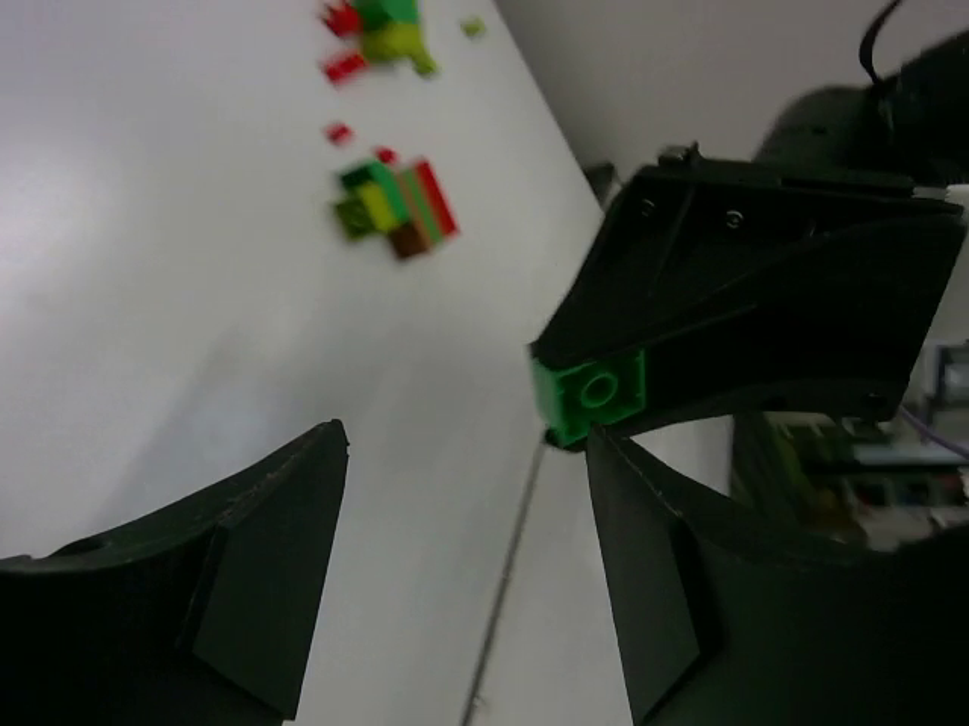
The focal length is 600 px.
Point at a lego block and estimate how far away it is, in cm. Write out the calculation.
Position in the image: (352, 210)
Opposite edges: (345, 199), (363, 235)
Size in the image = √((363 − 345)² + (235 − 199)²) = 40 px
Physical size ≈ 2.7 cm
Depth = focal length × physical size / size in the image = 600 × 2.7 / 40 = 40.5 cm
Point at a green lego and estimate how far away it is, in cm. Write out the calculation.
Position in the image: (600, 392)
Opposite edges: (538, 404), (645, 393)
Size in the image = √((645 − 538)² + (404 − 393)²) = 108 px
Physical size ≈ 3.7 cm
Depth = focal length × physical size / size in the image = 600 × 3.7 / 108 = 20.6 cm
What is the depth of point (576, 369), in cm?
18.1
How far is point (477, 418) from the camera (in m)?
0.52
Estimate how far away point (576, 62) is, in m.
0.74
